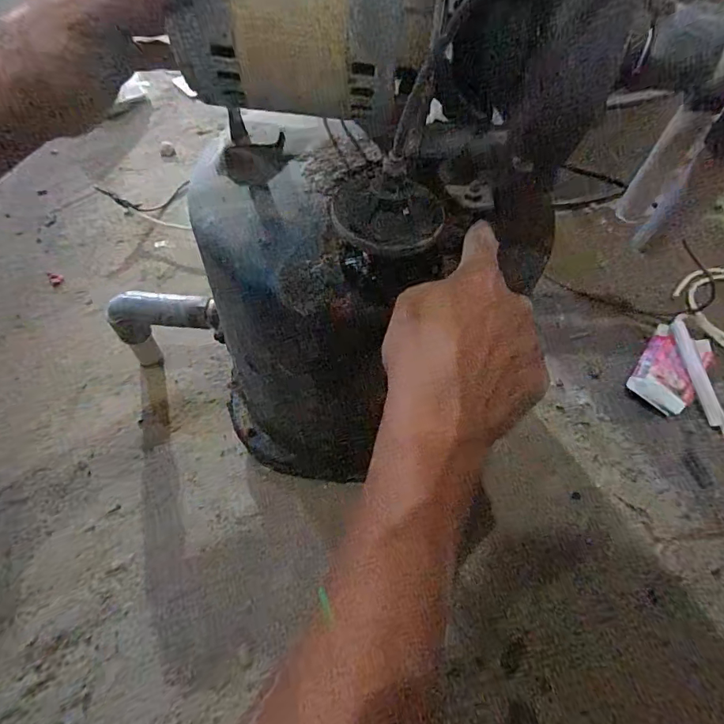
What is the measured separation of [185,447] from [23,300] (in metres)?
0.418

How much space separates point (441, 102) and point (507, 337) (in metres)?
0.170

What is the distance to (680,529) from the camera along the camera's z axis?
0.498 meters

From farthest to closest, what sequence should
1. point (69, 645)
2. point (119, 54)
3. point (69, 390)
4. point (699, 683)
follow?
point (69, 390)
point (69, 645)
point (699, 683)
point (119, 54)

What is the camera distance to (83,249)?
2.683 feet

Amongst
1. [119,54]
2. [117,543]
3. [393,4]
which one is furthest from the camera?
[117,543]

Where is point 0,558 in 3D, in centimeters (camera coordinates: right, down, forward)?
(-38.9, 21.0, 53.5)

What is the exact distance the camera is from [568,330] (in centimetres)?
66.9

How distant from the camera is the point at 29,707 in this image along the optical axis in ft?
1.513

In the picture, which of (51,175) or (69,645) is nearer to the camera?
(69,645)

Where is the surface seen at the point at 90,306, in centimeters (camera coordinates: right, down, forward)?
(-42.6, -9.3, 74.1)

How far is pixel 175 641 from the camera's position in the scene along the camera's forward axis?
48.1 cm

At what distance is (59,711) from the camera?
0.459 metres

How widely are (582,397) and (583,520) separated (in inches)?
6.67

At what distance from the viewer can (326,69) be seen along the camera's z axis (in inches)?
10.47

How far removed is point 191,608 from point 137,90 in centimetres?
116.7

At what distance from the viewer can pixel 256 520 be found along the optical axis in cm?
53.8

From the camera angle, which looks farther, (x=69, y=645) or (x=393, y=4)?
(x=69, y=645)

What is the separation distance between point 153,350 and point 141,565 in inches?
11.59

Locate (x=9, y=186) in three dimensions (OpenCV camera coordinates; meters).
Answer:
(-0.679, -0.348, 0.902)

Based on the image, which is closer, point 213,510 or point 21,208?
point 213,510

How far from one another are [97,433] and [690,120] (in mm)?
766

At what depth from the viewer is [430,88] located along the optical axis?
27.3 centimetres
